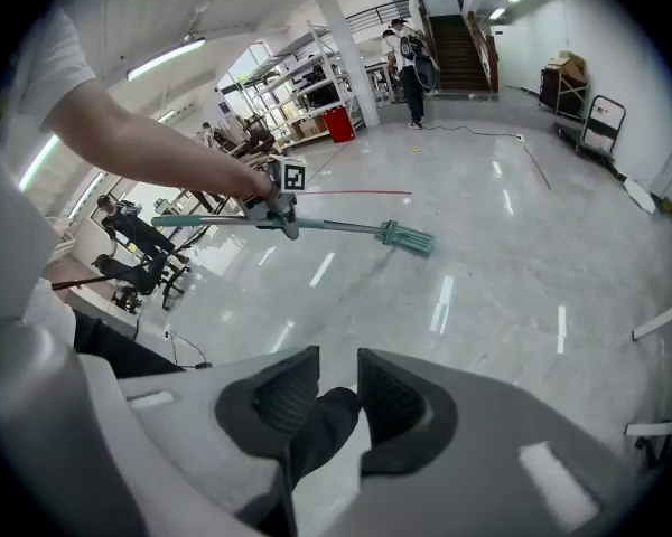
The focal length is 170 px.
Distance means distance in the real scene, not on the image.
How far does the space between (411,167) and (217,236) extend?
2.283 m

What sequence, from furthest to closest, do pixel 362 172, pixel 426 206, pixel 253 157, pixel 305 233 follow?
pixel 253 157 → pixel 362 172 → pixel 305 233 → pixel 426 206

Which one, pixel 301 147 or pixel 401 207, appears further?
pixel 301 147

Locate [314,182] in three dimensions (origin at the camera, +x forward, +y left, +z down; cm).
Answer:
(162.7, 22.6, -88.7)

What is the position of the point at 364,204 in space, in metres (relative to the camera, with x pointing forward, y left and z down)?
(1.163, -0.205, -0.466)

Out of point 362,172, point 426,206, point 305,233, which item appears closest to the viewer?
point 426,206

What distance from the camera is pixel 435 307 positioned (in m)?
0.652

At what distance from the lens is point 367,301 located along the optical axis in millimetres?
779

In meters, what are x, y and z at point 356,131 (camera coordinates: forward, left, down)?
(2.234, -0.323, -2.175)

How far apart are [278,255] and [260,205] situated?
914 millimetres

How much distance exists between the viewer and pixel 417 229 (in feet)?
2.921

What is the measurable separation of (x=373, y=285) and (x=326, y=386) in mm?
510

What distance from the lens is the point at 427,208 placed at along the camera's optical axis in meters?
0.942

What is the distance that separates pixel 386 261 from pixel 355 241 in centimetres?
24.6

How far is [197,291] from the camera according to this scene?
55.12 inches

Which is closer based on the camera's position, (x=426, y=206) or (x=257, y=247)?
(x=426, y=206)

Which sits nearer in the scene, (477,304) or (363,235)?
(477,304)

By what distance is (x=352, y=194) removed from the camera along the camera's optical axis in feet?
4.199

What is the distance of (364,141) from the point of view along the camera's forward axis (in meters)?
1.858

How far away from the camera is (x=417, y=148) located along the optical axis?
138.2 cm

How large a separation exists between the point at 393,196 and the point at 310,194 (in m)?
0.793

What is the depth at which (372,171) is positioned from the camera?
137.2 cm

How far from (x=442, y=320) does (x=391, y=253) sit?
421 mm
